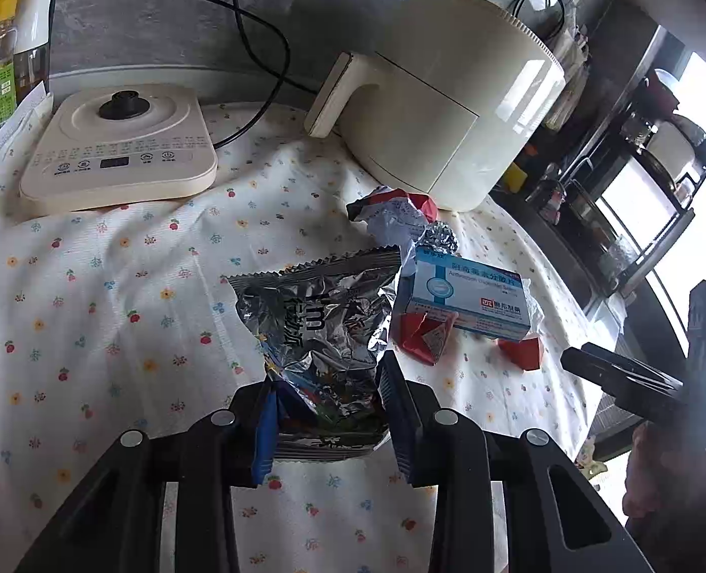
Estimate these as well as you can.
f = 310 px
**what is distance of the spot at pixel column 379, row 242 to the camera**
It's roughly 0.246m from the lens.

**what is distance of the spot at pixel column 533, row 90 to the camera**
It's roughly 0.246m from the lens.

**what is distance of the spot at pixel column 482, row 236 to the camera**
It's roughly 0.394m from the lens.

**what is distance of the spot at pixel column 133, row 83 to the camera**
It's roughly 0.246m from the lens.

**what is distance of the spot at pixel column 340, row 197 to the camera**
It's roughly 0.289m from the lens.

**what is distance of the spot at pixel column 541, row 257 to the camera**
It's roughly 0.413m from the lens.

